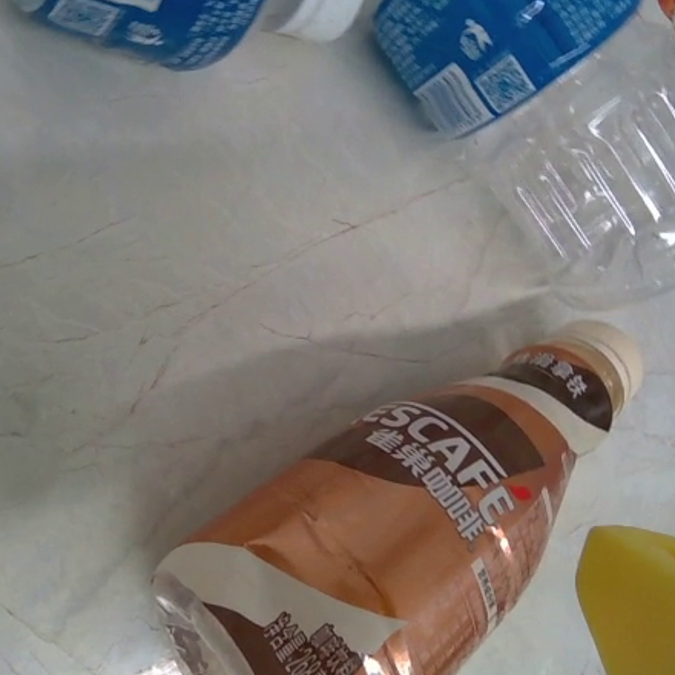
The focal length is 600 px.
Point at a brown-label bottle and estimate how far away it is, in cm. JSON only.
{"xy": [361, 574], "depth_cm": 11.9}
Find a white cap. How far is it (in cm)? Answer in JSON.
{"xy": [330, 6], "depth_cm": 16.7}
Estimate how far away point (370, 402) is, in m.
0.189
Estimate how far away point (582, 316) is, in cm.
22.8
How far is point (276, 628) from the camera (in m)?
0.112
